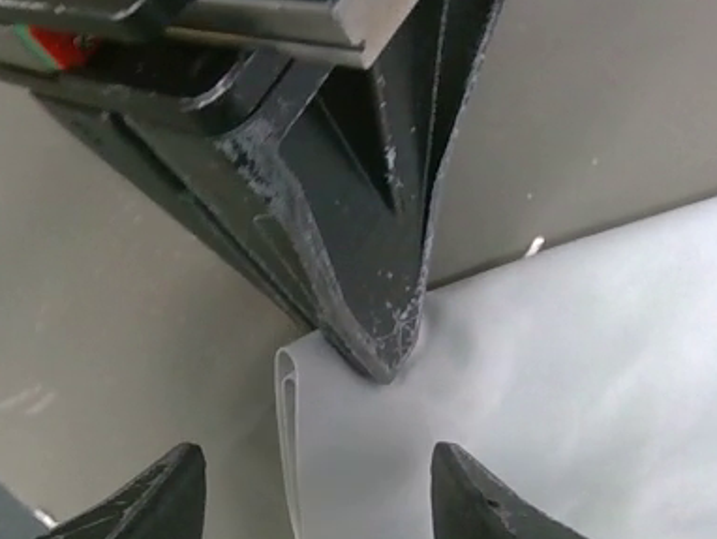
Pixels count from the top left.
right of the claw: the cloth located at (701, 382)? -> Yep
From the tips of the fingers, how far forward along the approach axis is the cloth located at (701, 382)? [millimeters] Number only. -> 25
